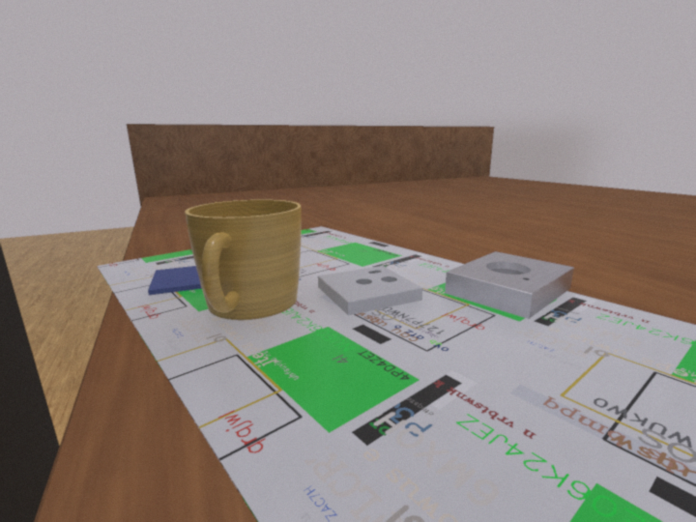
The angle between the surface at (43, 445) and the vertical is 0°.
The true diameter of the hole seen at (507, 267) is 35 mm.
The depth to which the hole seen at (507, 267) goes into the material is 7 mm.
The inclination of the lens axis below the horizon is 17°.
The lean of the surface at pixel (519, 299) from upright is 0°.
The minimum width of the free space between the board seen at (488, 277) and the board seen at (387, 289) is 26 mm.
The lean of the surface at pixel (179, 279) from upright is 90°.
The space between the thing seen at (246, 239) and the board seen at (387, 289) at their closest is 21 mm.
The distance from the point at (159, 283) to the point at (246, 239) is 137 mm.
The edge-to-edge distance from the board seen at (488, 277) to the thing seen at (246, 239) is 121 mm.
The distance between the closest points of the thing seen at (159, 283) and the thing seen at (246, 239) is 16 mm.
